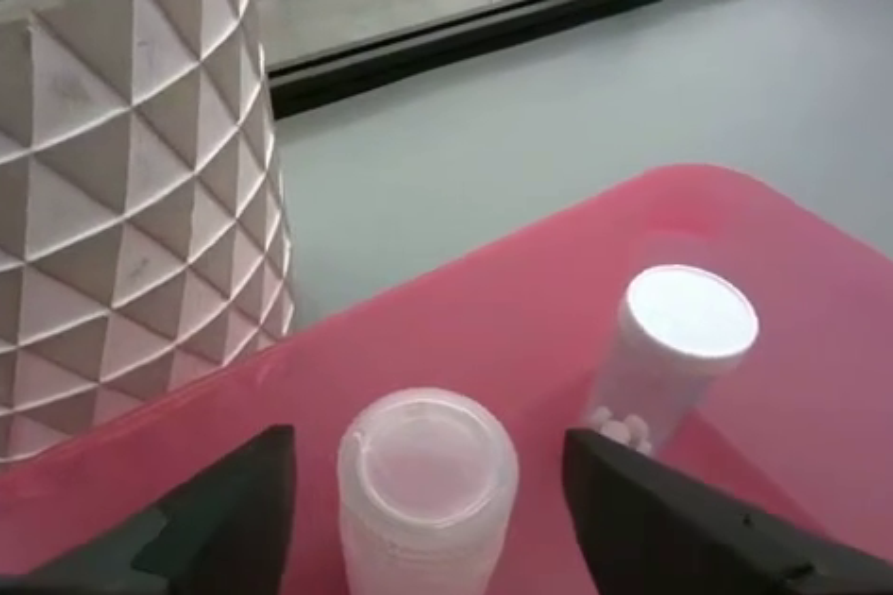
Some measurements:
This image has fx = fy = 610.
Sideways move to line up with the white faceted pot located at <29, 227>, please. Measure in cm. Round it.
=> left: 6 cm
